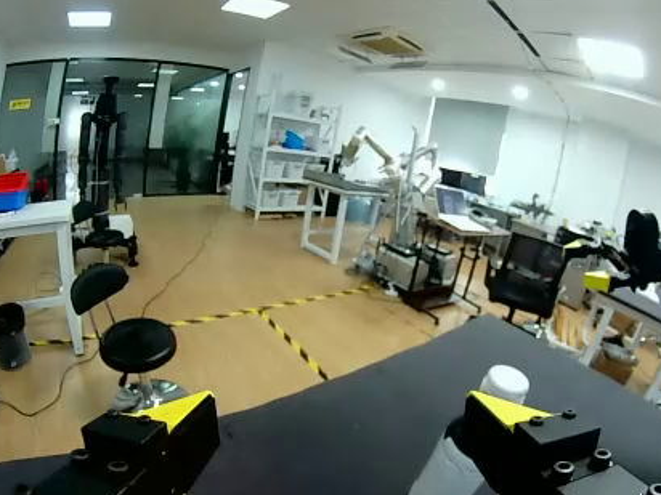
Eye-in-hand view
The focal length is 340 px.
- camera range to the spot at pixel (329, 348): 1.99 meters
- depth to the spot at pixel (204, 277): 2.55 meters
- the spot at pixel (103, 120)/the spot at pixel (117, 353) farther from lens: the spot at pixel (103, 120)
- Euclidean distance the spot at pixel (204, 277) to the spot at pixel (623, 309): 2.83 meters
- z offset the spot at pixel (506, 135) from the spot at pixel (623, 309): 3.36 meters
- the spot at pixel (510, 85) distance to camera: 3.70 meters
